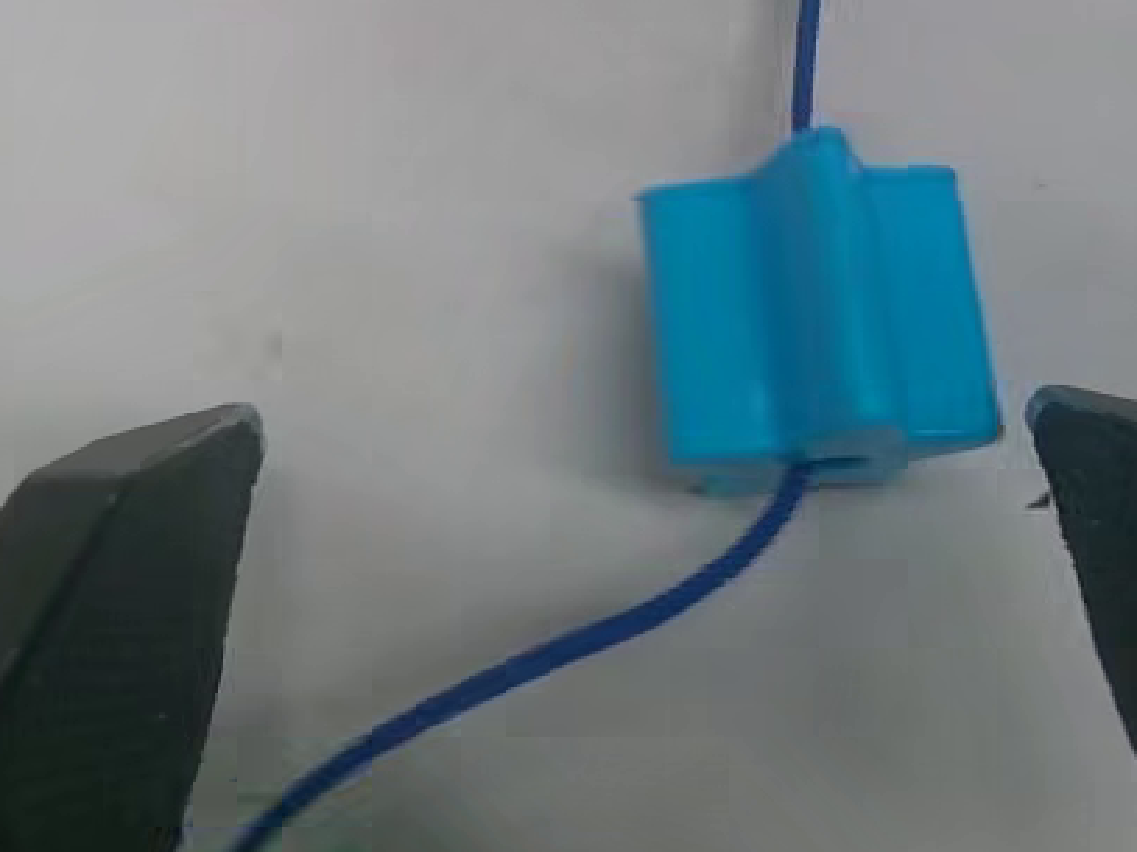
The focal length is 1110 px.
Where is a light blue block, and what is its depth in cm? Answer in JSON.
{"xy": [814, 294], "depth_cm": 9.7}
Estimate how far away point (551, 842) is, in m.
0.106
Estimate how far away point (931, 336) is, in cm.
9.9
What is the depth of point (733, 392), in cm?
10.1
